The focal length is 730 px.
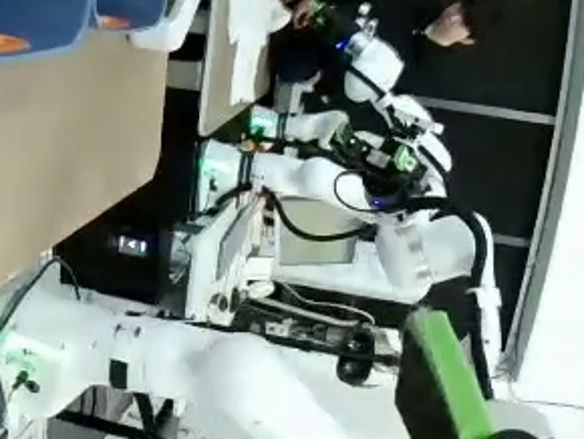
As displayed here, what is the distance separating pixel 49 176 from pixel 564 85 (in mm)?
4415

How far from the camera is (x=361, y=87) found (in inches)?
83.95

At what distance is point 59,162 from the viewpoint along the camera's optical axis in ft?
2.379

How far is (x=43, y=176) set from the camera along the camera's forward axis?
0.686m

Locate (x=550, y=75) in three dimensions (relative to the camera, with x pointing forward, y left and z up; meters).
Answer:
(4.568, -1.737, 0.916)

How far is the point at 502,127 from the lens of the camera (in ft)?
15.362

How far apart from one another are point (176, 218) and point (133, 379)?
3.887 feet

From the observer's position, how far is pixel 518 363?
472.7cm

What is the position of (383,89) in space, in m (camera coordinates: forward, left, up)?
(2.122, -0.277, 0.380)

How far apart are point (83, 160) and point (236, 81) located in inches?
63.47

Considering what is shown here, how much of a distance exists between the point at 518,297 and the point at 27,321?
4.382 meters

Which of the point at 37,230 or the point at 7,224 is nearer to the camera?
the point at 7,224

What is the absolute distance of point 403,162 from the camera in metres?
1.016

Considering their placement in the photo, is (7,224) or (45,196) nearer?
(7,224)

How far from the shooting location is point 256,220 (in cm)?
285.1

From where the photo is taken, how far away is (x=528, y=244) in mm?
4783

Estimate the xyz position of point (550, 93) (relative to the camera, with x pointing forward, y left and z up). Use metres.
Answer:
(4.592, -1.738, 0.800)

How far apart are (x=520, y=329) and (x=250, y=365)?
4.251m

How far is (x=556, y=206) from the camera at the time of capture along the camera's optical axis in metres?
4.499

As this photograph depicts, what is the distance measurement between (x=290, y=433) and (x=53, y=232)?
0.389 m
